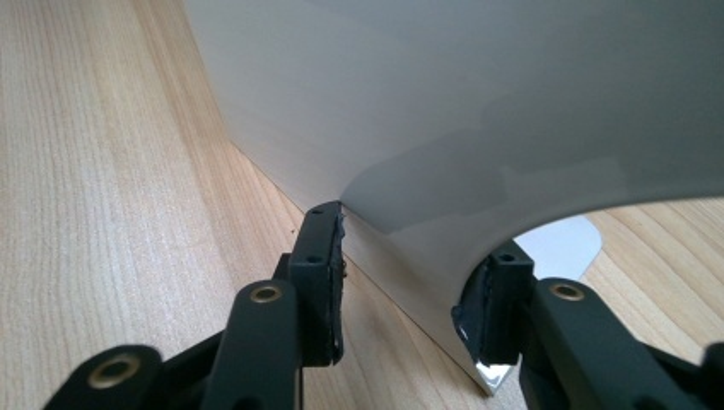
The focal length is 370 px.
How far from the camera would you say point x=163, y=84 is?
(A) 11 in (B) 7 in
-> B
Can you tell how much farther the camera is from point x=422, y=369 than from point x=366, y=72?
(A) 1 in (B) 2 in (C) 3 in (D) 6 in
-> B
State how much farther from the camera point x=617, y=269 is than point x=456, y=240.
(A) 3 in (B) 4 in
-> A
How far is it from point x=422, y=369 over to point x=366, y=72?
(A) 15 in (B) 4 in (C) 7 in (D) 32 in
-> B
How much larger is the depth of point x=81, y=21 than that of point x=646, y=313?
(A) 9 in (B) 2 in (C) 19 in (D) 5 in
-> B
